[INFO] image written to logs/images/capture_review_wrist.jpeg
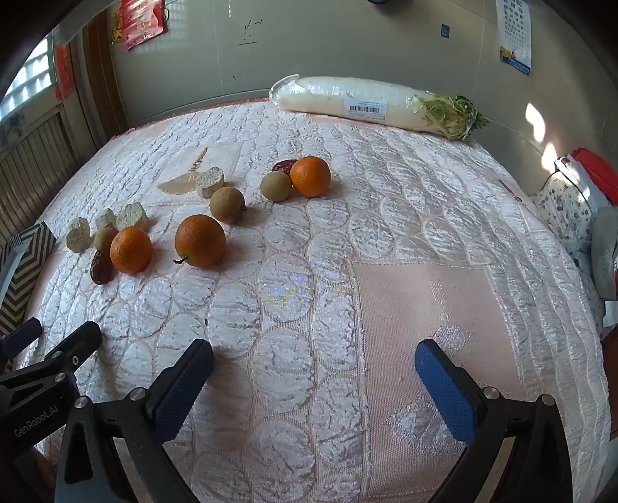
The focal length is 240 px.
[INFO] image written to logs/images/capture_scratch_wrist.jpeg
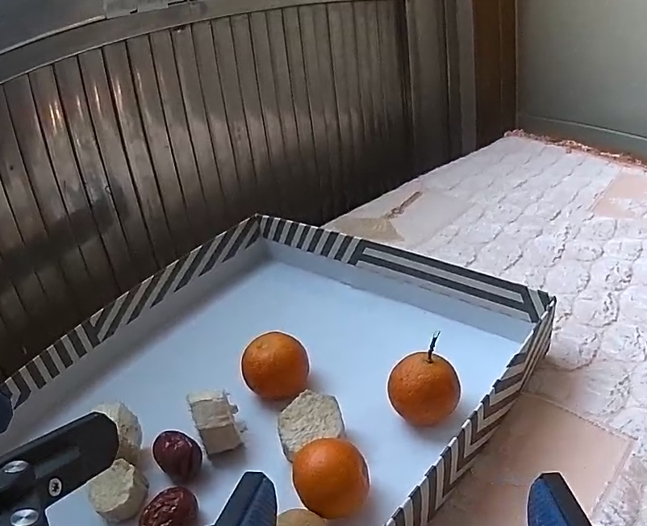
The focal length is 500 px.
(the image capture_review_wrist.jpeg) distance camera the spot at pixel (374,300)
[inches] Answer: Roughly 5.0 inches.
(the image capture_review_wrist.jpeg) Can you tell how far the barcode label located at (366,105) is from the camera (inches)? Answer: The camera is 10.4 inches from the barcode label located at (366,105).
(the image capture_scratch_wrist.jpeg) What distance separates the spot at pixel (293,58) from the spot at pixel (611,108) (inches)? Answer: It comes to 19.6 inches.
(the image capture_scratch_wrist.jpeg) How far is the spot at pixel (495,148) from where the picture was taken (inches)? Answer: 22.3 inches.
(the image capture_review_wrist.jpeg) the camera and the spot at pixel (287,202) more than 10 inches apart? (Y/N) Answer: N.
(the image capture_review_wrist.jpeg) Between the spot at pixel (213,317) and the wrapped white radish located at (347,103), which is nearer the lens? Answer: The spot at pixel (213,317) is closest.
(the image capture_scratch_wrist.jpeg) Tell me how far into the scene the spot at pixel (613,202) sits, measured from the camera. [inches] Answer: The depth is 16.1 inches.
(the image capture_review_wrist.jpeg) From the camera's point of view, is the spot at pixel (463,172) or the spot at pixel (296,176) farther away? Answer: the spot at pixel (463,172)
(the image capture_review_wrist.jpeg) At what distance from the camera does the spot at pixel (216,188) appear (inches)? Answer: The spot at pixel (216,188) sits about 7.3 inches away.
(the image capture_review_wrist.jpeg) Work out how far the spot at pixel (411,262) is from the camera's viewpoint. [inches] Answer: 5.6 inches or so.
